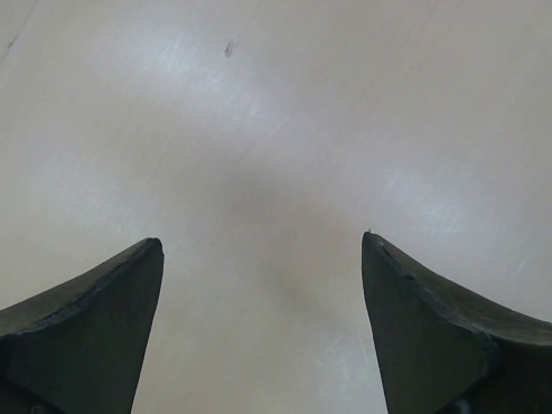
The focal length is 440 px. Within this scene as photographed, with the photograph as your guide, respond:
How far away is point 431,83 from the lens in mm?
271

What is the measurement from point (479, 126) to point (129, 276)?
0.23 meters

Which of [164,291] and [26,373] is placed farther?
[164,291]

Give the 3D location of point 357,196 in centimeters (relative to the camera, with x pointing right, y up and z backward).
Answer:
(5.1, 0.7, -27.9)

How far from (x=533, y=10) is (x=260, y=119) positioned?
0.18 meters

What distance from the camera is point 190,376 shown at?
0.980 feet

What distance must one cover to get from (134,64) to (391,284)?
0.825ft

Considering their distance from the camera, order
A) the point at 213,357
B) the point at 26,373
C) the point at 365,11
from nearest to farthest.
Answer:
1. the point at 26,373
2. the point at 365,11
3. the point at 213,357

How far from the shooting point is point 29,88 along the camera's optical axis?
30.7 centimetres

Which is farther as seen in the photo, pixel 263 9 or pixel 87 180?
pixel 87 180

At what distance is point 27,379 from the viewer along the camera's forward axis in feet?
0.23

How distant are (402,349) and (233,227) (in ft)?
0.65

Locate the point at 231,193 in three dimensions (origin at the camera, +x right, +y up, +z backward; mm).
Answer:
(-29, 9, -290)

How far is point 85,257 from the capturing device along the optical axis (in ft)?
1.00

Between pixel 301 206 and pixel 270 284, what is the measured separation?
55mm

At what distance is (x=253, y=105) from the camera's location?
0.29 metres

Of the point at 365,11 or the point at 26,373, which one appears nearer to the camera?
the point at 26,373

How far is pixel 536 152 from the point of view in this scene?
26.4cm

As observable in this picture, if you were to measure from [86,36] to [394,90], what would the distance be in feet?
0.69

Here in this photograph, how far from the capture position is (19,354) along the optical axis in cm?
6.8

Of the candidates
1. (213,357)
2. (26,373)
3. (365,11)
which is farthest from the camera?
(213,357)

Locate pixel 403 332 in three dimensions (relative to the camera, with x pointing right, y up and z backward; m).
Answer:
(0.029, -0.028, -0.101)

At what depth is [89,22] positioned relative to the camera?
0.982ft
